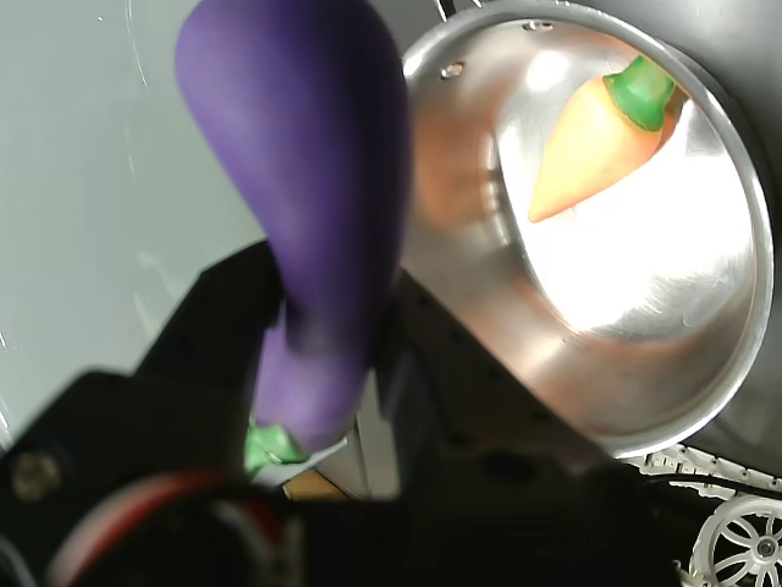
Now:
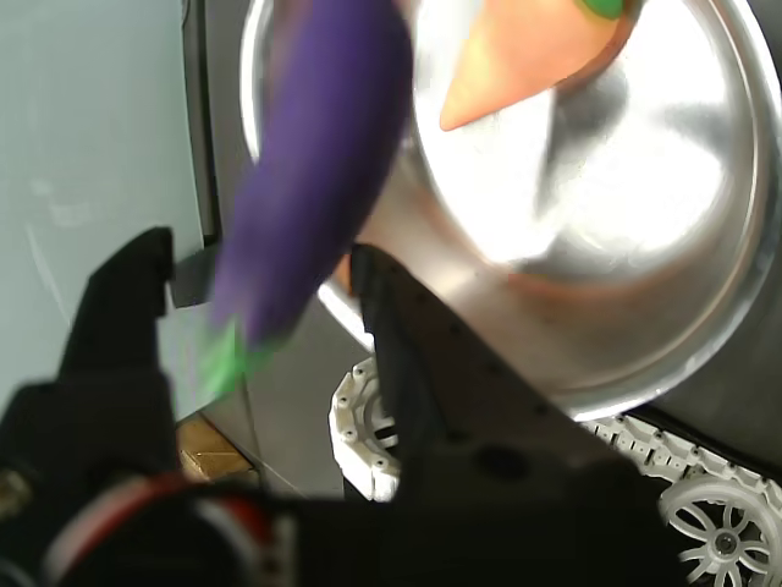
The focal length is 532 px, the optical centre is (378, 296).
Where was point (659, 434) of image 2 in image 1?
[714, 461]
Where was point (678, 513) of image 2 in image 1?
[729, 525]
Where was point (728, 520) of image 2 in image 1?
[770, 529]
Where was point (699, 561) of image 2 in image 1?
[743, 564]
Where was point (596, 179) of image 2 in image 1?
[654, 257]
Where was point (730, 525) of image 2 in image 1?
[771, 532]
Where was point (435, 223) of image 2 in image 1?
[530, 299]
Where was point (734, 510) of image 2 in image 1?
[776, 520]
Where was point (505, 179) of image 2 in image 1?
[583, 261]
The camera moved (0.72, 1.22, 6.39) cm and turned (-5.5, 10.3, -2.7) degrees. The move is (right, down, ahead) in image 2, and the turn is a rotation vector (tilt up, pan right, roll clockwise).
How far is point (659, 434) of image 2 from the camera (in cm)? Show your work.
Match in image 1: (714, 461)
Lens distortion: too large to triangulate
Depth ≈ 25.2 cm
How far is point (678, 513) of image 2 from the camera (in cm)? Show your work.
Match in image 1: (729, 525)
Lens distortion: too large to triangulate
Depth ≈ 22.0 cm
